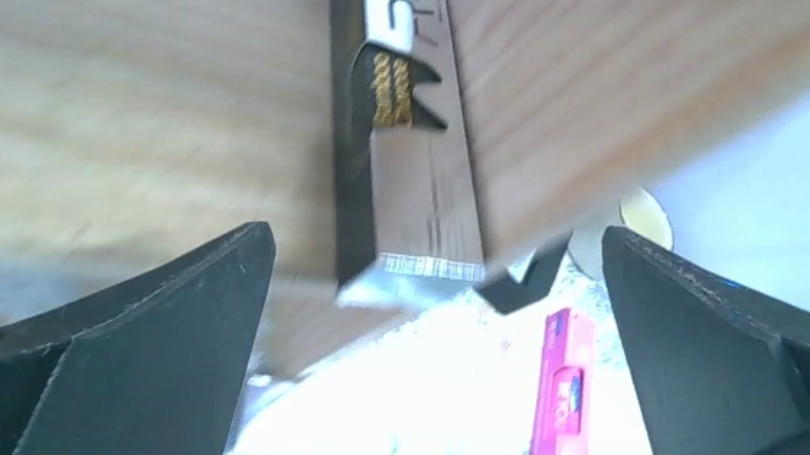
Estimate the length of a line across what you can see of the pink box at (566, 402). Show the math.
Real size ≈ 4.4 cm
Opposite edges: (538, 400), (587, 404)
Size in the image = √((587 - 538)² + (404 - 400)²) = 49 px
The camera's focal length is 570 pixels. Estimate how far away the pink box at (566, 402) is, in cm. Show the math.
Distance = focal length · real size / size in the image = 570 · 4.4 / 49 = 51.2 cm
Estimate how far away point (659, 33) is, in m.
0.175
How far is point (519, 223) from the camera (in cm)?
21.2
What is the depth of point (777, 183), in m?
0.682
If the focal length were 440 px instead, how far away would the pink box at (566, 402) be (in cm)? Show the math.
Distance = focal length · real size / size in the image = 440 · 4.4 / 49 = 39.5 cm
